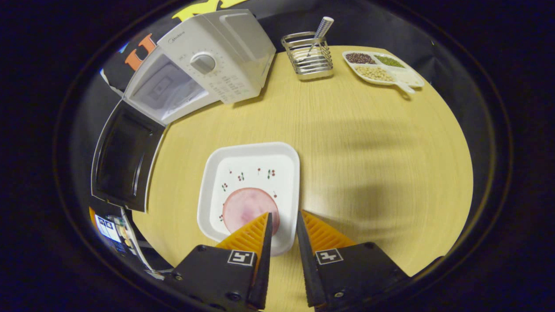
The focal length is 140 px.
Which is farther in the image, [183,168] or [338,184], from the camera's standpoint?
[183,168]

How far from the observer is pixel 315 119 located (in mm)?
184

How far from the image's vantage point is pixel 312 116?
0.619ft

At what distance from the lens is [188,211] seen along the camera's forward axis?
194 millimetres

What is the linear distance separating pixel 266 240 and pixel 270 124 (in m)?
0.173

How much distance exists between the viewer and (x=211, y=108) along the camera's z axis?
0.295m

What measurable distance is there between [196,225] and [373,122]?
1.065ft

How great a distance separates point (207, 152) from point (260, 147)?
0.117 m

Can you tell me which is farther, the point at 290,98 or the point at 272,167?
the point at 290,98

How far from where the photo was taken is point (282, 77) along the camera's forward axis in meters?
0.255

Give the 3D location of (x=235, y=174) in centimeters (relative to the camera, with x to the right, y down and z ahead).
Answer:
(-5.8, 2.8, 18.6)

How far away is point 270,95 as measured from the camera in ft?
0.781

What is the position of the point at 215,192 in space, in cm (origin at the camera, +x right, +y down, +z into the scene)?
(-9.1, 6.1, 18.4)

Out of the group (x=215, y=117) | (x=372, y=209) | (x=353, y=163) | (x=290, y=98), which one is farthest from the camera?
(x=215, y=117)

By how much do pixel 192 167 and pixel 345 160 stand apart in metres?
0.255

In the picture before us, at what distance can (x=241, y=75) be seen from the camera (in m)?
0.178

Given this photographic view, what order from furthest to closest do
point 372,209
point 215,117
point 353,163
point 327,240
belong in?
point 215,117
point 353,163
point 372,209
point 327,240

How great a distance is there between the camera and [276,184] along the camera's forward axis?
6.36 inches

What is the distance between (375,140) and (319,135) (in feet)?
0.245

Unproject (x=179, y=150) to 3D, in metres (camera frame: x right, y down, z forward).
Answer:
(-0.232, -0.016, 0.273)

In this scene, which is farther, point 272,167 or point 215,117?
point 215,117

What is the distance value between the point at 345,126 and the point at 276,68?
0.245 metres

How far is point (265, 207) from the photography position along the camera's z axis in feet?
0.491
